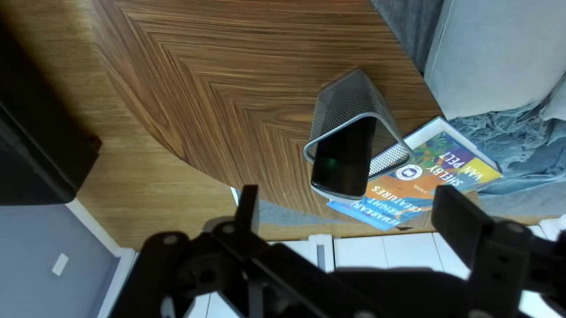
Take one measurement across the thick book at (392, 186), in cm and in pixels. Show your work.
True size ≈ 24.2 cm
Edges: (342, 212), (473, 145)
Apparent size = √((473 - 342)² + (212 - 145)²) = 147 px
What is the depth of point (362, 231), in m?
2.591
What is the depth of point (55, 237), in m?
2.123
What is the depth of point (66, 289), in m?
2.163
